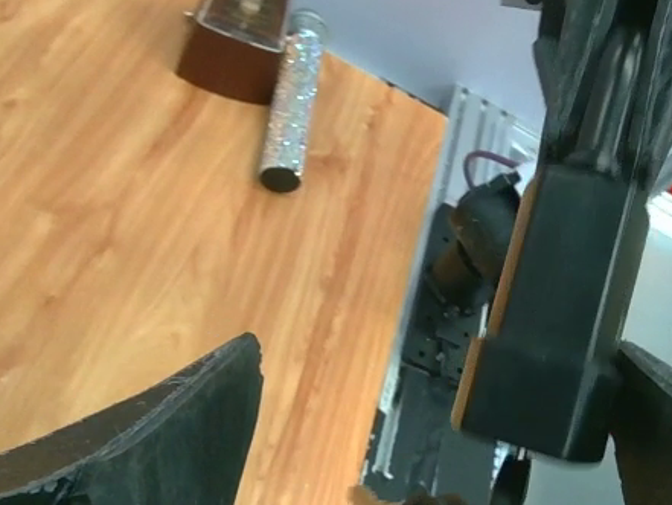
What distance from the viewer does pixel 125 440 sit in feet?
0.296

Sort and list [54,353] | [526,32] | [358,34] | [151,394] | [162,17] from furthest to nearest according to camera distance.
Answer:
[358,34], [526,32], [162,17], [54,353], [151,394]

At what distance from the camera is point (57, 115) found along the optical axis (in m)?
0.595

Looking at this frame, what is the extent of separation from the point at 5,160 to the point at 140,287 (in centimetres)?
14.4

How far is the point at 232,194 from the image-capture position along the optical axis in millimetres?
617

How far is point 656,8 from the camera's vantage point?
0.395 ft

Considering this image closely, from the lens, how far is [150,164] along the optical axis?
60.3 cm

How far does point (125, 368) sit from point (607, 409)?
446 mm

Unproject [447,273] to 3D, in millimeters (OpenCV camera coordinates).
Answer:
(106, 20, 614)

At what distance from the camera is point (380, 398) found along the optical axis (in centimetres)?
55.9

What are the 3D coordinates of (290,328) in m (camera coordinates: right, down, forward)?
(-0.036, 0.064, 0.565)

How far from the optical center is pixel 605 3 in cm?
12.2

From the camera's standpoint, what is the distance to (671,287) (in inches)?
31.04

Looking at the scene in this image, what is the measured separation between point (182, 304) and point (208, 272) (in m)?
0.038

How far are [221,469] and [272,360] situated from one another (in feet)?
1.394

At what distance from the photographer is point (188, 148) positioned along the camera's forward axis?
62.7 centimetres

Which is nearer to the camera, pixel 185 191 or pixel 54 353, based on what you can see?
pixel 54 353

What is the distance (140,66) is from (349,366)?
346 millimetres

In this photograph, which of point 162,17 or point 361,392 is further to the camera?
point 162,17

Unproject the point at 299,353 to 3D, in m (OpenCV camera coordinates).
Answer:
(-0.028, 0.084, 0.556)

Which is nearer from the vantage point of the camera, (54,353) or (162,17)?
(54,353)

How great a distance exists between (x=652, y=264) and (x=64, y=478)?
846 mm

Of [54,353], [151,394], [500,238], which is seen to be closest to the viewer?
[151,394]
